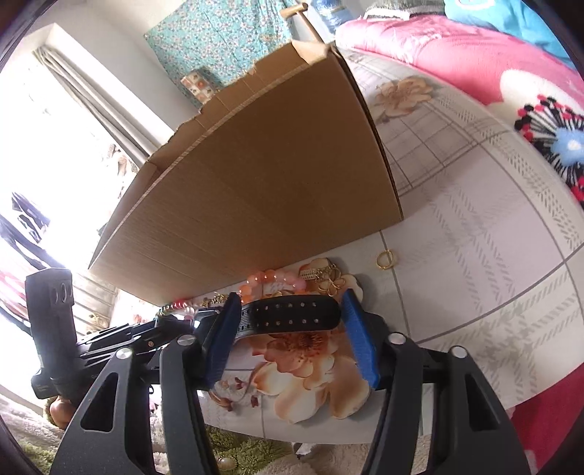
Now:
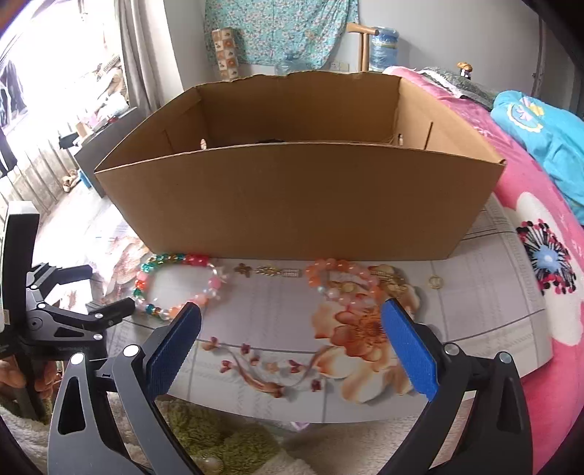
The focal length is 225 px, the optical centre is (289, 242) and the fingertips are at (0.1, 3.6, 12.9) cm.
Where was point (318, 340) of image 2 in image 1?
[255, 357]
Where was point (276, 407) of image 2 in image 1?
[229, 420]
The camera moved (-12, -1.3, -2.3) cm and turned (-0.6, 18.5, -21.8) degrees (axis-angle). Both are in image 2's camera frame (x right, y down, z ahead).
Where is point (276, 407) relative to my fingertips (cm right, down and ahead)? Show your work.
Match in image 1: (229, 420)
Lens distortion: too large to triangulate
Estimated depth ≈ 12.3 cm
Right of the camera ≈ -0.9 cm
Down from the camera ≈ 11.2 cm
From the fingertips = (right, down, depth) - fingertips = (-0.9, 11.2, 12.3) - (0.1, 3.6, 12.9) = (-1.0, 7.6, -0.6) cm
Between the fingers? no
